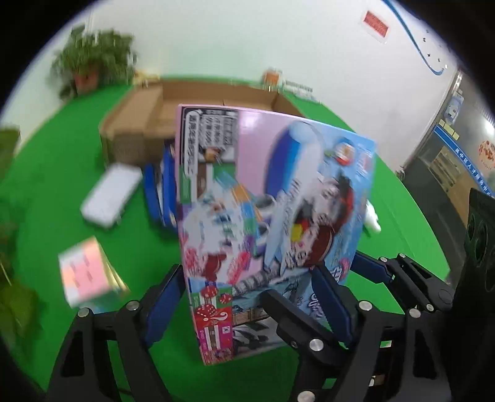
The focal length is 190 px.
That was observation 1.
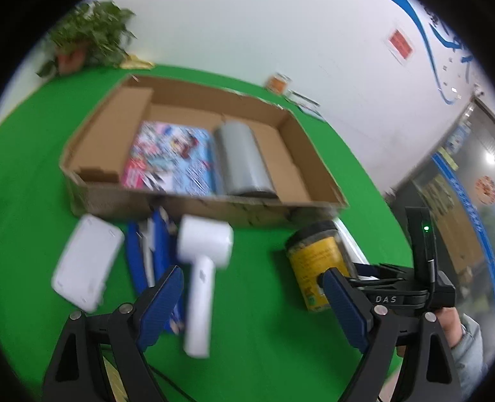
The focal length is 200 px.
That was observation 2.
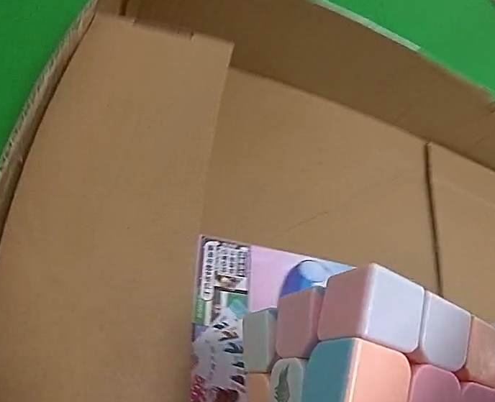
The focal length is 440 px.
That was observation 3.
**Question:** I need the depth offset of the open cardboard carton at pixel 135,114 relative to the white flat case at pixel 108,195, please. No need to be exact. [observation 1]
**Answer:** 7 centimetres

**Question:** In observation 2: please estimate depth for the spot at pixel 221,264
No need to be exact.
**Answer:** 22 centimetres

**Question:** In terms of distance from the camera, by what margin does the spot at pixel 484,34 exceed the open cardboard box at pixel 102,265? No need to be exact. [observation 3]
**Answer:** 42 centimetres

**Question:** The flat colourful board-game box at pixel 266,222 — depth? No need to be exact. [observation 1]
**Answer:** 10 centimetres

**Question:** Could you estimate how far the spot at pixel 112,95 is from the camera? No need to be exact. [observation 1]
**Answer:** 52 centimetres

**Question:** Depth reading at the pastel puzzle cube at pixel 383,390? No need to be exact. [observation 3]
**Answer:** 9 centimetres

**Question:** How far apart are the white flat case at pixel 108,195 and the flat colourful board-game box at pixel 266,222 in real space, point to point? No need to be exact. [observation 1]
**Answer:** 26 centimetres

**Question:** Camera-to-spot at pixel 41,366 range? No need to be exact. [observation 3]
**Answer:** 13 centimetres

